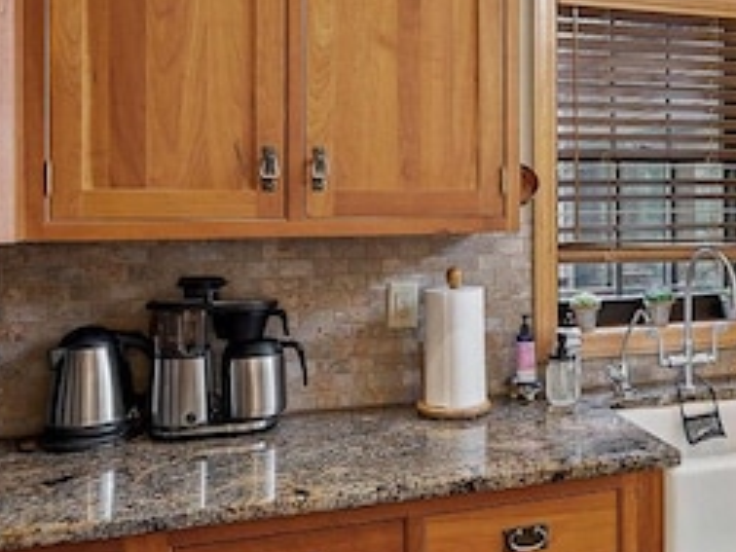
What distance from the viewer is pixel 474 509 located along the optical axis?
1.86 m

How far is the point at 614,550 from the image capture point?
193 centimetres

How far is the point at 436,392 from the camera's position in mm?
2307

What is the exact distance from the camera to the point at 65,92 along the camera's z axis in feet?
6.64

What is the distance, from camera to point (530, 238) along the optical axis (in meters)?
2.55

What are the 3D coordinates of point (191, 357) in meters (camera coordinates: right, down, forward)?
(-0.37, 0.17, 2.20)

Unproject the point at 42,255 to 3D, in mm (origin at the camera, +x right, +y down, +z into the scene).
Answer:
(-733, -60, 2357)

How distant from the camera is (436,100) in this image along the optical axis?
214 centimetres

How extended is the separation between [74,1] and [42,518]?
101 cm

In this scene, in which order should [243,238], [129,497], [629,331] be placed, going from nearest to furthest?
[129,497]
[243,238]
[629,331]

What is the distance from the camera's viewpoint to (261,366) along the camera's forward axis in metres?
2.23

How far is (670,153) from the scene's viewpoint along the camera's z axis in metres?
2.64

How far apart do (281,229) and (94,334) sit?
1.56 feet

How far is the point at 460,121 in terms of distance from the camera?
84.6 inches

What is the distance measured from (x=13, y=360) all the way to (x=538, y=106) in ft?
4.71

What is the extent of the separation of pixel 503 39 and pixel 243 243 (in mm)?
826

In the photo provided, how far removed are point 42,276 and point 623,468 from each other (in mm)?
1415

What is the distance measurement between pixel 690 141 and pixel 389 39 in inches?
42.8

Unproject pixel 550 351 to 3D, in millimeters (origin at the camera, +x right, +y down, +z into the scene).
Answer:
(519, 213, 2571)

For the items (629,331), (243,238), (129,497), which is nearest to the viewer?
(129,497)

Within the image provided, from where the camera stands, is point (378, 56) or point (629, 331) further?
point (629, 331)

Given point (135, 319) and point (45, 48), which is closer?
point (45, 48)
